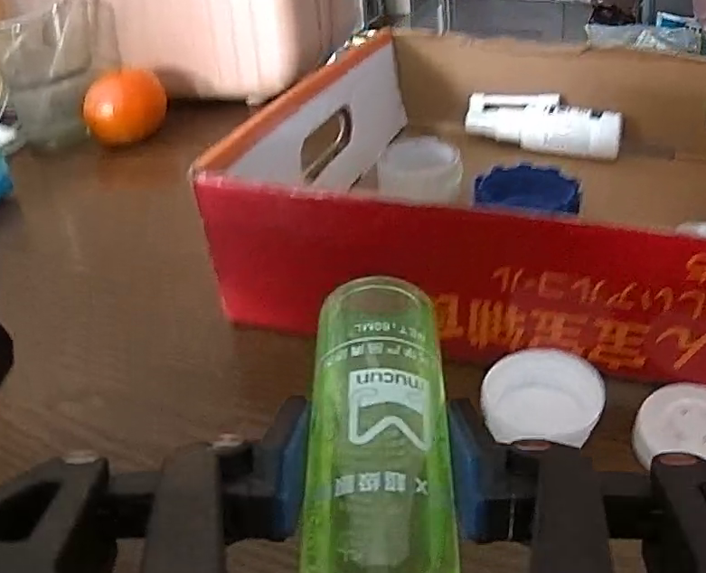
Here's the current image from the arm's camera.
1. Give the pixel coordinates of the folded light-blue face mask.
I don't see the folded light-blue face mask anywhere in the frame.
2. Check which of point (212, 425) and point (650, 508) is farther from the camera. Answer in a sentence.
Of point (212, 425) and point (650, 508), the camera is farther from point (212, 425).
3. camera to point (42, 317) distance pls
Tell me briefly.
The photo places point (42, 317) at a depth of 30.8 cm.
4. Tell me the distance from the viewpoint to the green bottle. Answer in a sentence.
In this image, the depth of the green bottle is roughly 12.1 cm.
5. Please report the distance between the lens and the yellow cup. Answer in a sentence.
I can't answer that: there isn't a yellow cup in the photo.
